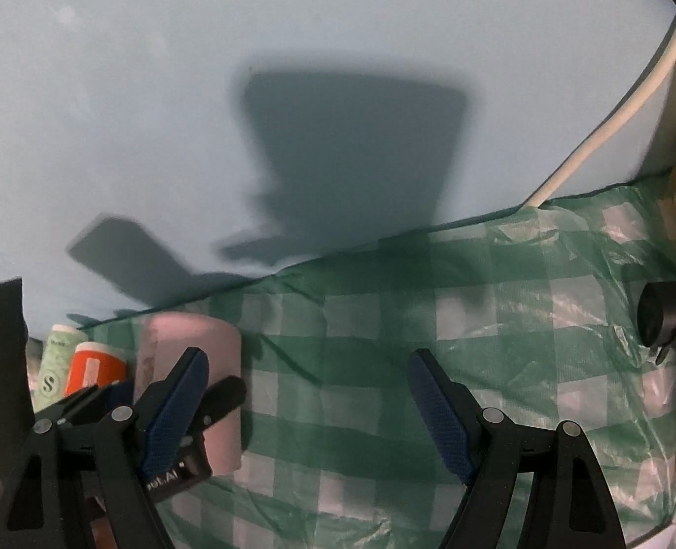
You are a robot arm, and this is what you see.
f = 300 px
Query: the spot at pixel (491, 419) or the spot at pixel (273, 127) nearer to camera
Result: Of the spot at pixel (273, 127) and the spot at pixel (491, 419), the one nearer the lens is the spot at pixel (491, 419).
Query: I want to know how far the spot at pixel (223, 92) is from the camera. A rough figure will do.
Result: The range from the camera to the spot at pixel (223, 92) is 0.09 metres.
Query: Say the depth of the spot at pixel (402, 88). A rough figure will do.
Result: The z-distance from the camera to the spot at pixel (402, 88) is 0.09 metres.
